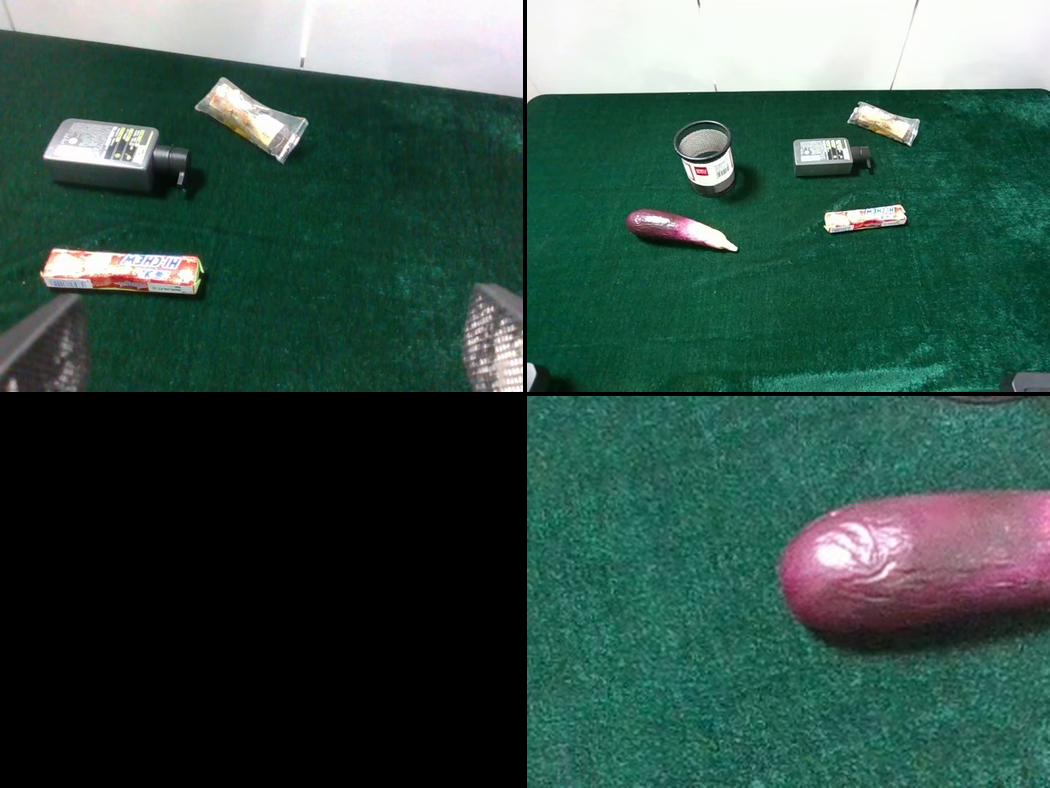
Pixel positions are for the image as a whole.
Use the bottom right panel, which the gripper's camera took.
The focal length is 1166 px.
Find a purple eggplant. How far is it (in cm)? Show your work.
Pixel: (1010, 558)
Opposite edges: (1027, 493), (1043, 607)
Size in the image = sqrt((1043 - 1027)^2 + (607 - 493)^2) = 115 px
Real size: about 3.8 cm
Distance = focal length * real size / size in the image = 1166 * 3.8 / 115 = 38.5 cm
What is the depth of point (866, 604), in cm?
37.8
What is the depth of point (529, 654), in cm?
41.0
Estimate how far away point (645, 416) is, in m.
0.463
